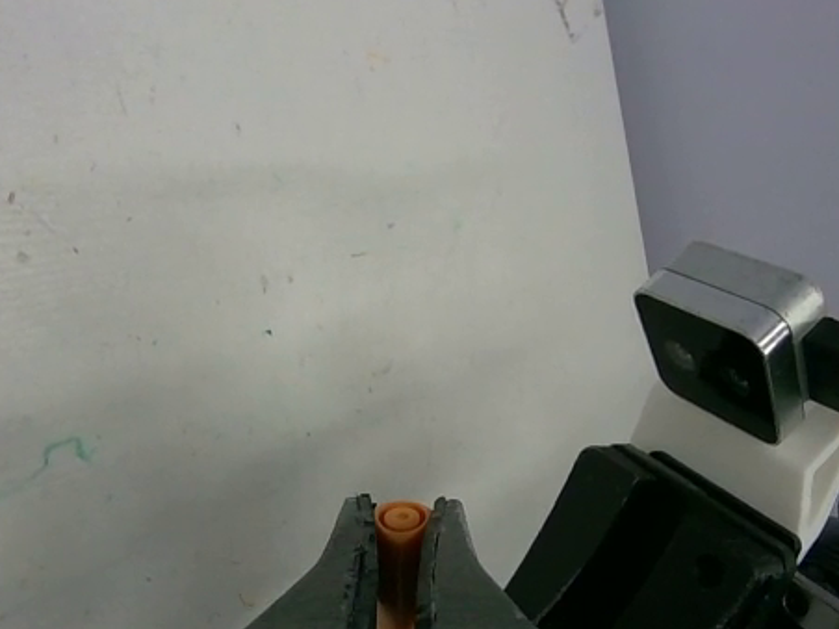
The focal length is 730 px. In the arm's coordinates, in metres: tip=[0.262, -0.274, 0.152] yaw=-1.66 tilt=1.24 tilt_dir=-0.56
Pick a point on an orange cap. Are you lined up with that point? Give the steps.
Orange cap: at (401, 522)
Where the gripper would land if lowered straight down: (76, 507)
Offset right in the picture ≈ -0.019 m, after correcting for the viewing angle (in raw pixels, the point is right of the landing spot)
Offset up in the picture ≈ -0.002 m
Picture right, in the arm's axes = (cos(yaw), sin(yaw)) = (cos(-1.66), sin(-1.66)) = (-0.089, -0.996)
Picture up, in the arm's axes = (-sin(yaw), cos(yaw)) = (0.996, -0.089)
Move = offset right × picture right + offset up × picture up = -0.019 × (-0.089, -0.996) + (-0.002) × (0.996, -0.089) = (0.000, 0.019) m
New position = tip + move = (0.262, -0.274) + (0.000, 0.019) = (0.262, -0.255) m
Distance to move = √(0.000² + 0.019²) = 0.019 m
Lined up (within 0.02 m)? 0.019 < 0.02, so yes
